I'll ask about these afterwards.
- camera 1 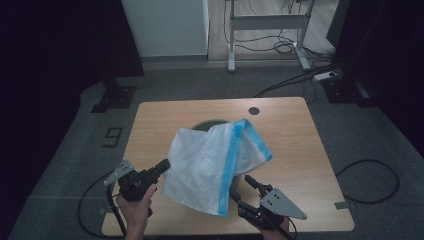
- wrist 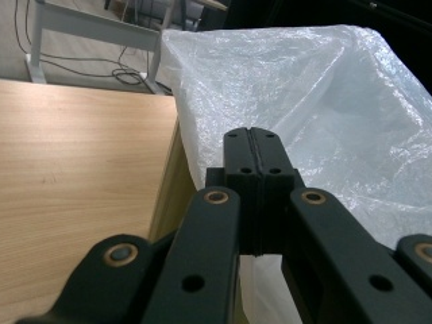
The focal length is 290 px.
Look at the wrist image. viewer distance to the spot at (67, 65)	197 cm
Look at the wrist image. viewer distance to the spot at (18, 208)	30 cm
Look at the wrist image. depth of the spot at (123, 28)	186 cm
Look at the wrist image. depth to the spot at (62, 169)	36 cm
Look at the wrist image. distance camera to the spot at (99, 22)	177 cm
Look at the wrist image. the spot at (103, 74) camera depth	207 cm
